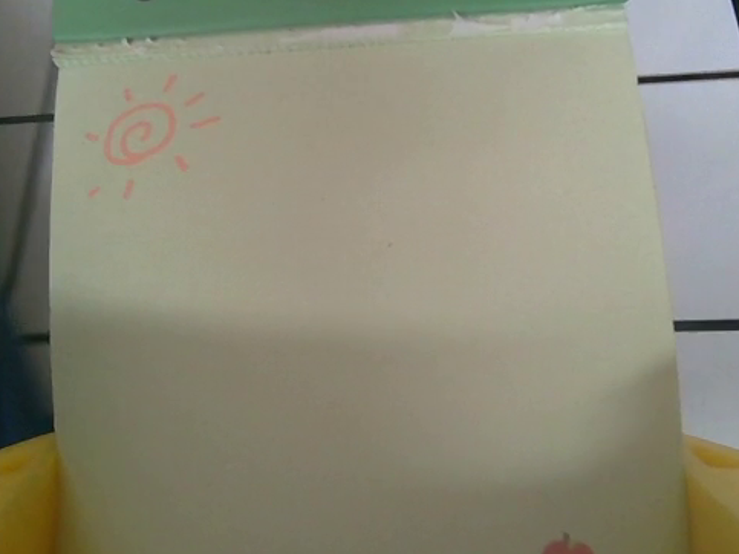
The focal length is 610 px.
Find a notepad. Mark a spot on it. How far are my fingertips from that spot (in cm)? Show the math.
Where the fingertips would meet: pixel (358, 468), depth ≈ 9.3 cm
Notepad: pixel (346, 254), depth ≈ 7.9 cm
Forward = object depth − fingertip depth = 7.9 − 9.3 = -1.4 cm
Right of the fingertips ≈ -0.2 cm
Down from the fingertips ≈ -3.3 cm
Distance = √(forward² + right² + down²) = √((-1.4)² + (-0.2)² + (-3.3)²) = 3.6 cm
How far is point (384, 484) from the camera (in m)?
0.073
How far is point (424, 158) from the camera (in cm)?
8.2
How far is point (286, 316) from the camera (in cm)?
7.8
